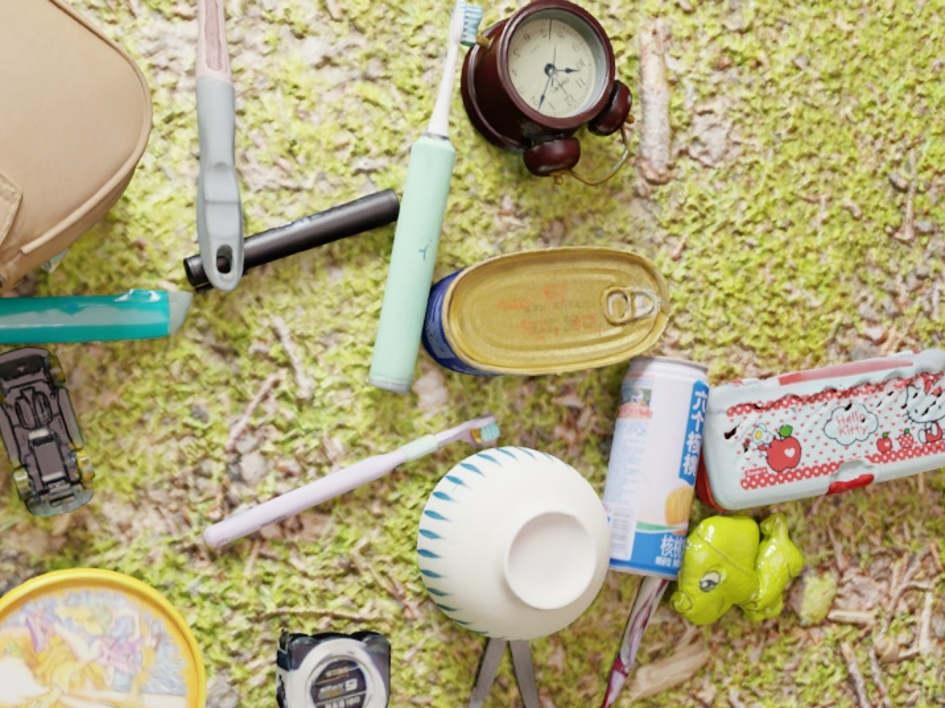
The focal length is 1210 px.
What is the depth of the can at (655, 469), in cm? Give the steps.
Opposite edges: (670, 358), (636, 574)
Actual size across the view ≈ 13.6 cm
Size in the image = √((670 - 636)² + (574 - 358)²) = 219 px
Distance = focal length × actual size / size in the image = 1210 × 13.6 / 219 = 75.1 cm
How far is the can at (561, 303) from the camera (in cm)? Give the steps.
Opposite edges: (424, 323), (670, 304)
Actual size across the view ≈ 14.9 cm
Size in the image = √((670 - 424)² + (323 - 304)²) = 247 px
Distance = focal length × actual size / size in the image = 1210 × 14.9 / 247 = 73.0 cm
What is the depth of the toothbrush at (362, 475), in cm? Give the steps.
Opposite edges: (202, 537), (498, 425)
Actual size across the view ≈ 18.6 cm
Size in the image = √((498 - 202)² + (537 - 425)²) = 316 px
Distance = focal length × actual size / size in the image = 1210 × 18.6 / 316 = 71.2 cm
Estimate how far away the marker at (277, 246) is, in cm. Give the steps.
Opposite edges: (187, 276), (399, 202)
Actual size across the view ≈ 12.9 cm
Size in the image = √((399 - 187)² + (276 - 202)²) = 225 px
Distance = focal length × actual size / size in the image = 1210 × 12.9 / 225 = 69.4 cm
